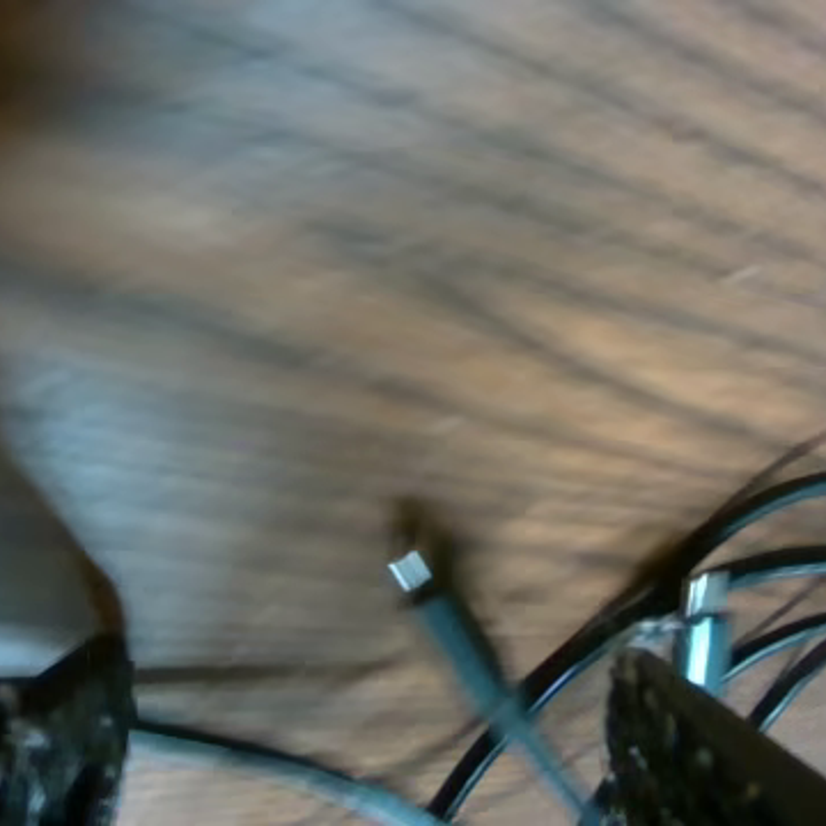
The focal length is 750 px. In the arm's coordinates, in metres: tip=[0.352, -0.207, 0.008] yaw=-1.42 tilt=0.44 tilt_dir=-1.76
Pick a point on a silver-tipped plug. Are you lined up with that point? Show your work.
Silver-tipped plug: pixel (414, 572)
Spot straight below the gripper: (327, 586)
Offset right in the picture ≈ 0.014 m
Offset up in the picture ≈ -0.003 m
Picture right, in the arm's axes = (cos(yaw), sin(yaw)) = (cos(-1.42), sin(-1.42)) = (0.150, -0.989)
Picture up, in the arm's axes = (-sin(yaw), cos(yaw)) = (0.989, 0.150)
Move = offset right × picture right + offset up × picture up = 0.014 × (0.150, -0.989) + (-0.003) × (0.989, 0.150) = (-0.001, -0.014) m
Target = tip + move = (0.352, -0.207) + (-0.001, -0.014) = (0.351, -0.221) m
Distance to move = √((-0.001)² + (-0.014)²) = 0.014 m
Lined up (within 0.02 m)? 0.014 < 0.02, so yes
